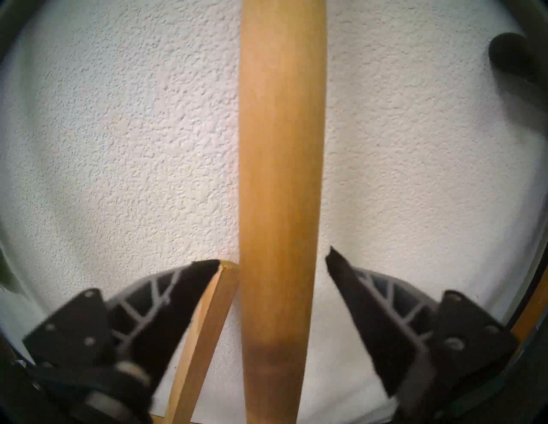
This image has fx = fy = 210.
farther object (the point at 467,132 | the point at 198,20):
The point at 467,132.
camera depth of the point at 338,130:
13.1 centimeters.
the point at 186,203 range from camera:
15.0 centimeters.
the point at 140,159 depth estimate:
13.6 centimeters.
